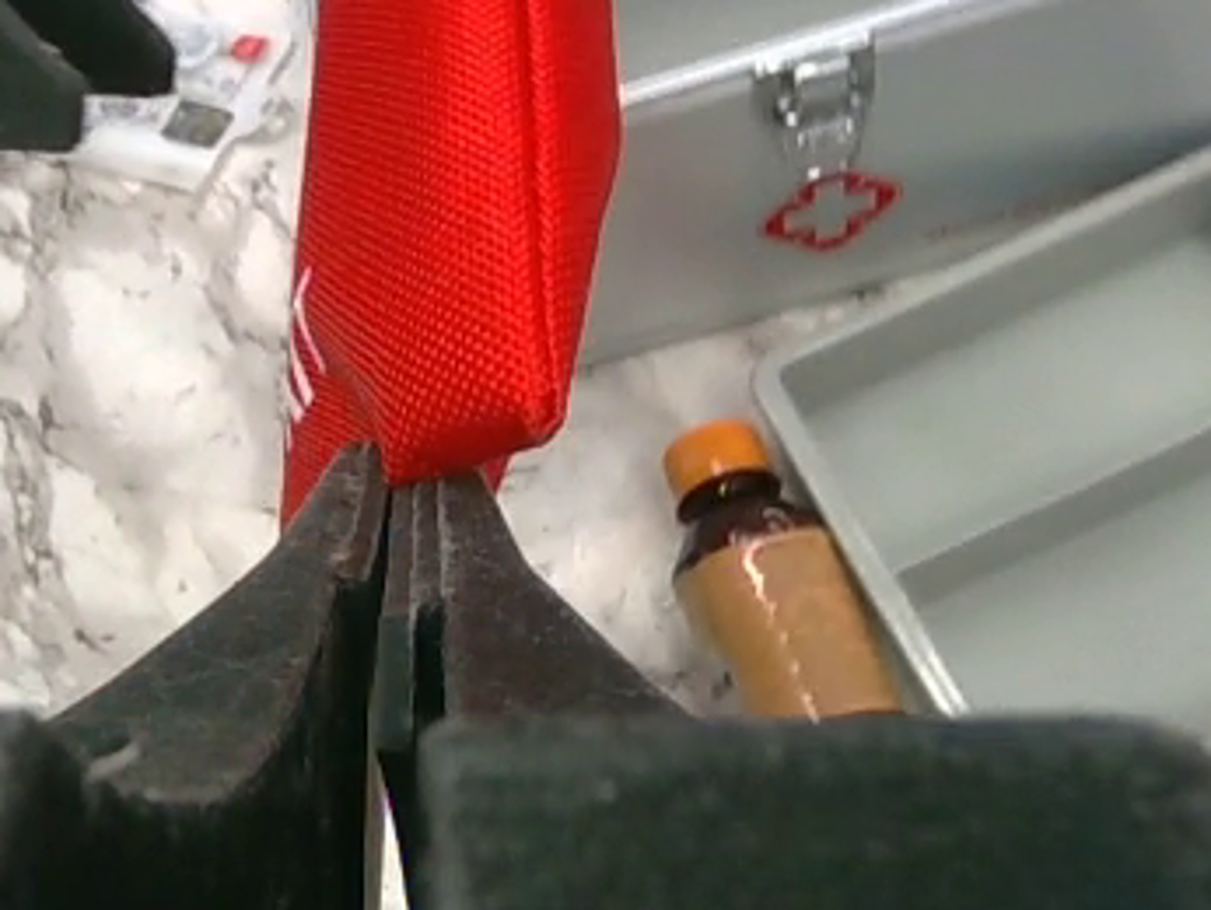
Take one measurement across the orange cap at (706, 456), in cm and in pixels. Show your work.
Physical size ≈ 2.6 cm
Endpoints: (666, 470), (759, 439)
Size in the image = √((759 − 666)² + (470 − 439)²) = 98 px
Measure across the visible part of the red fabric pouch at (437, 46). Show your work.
Physical size ≈ 3.5 cm
Endpoints: (315, 36), (615, 63)
Size in the image = √((615 − 315)² + (63 − 36)²) = 301 px
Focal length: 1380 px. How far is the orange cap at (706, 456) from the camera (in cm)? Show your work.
Distance = focal length × physical size ÷ size in the image = 1380 × 2.6 ÷ 98 = 36.6 cm
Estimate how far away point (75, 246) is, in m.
0.523
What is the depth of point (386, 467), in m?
0.131
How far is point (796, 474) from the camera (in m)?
0.367
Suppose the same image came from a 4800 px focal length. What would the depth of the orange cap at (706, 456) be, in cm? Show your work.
Distance = focal length × physical size ÷ size in the image = 4800 × 2.6 ÷ 98 = 127.3 cm
